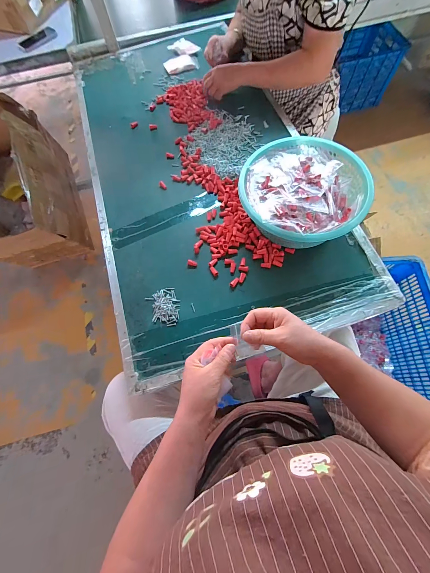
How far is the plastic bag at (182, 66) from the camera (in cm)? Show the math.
Opposite edges: (165, 69), (195, 60)
Real size ≈ 11.1 cm
Size in the image = √((195 - 165)² + (69 - 60)²) = 31 px
Focal length ≈ 250 px
Depth = focal length × real size / size in the image = 250 × 11.1 / 31 = 89.5 cm
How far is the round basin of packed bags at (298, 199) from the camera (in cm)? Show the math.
Opposite edges: (238, 192), (374, 192)
Real size ≈ 30.6 cm
Size in the image = 374 - 238 = 136 px
Depth = focal length × real size / size in the image = 250 × 30.6 / 136 = 56.2 cm
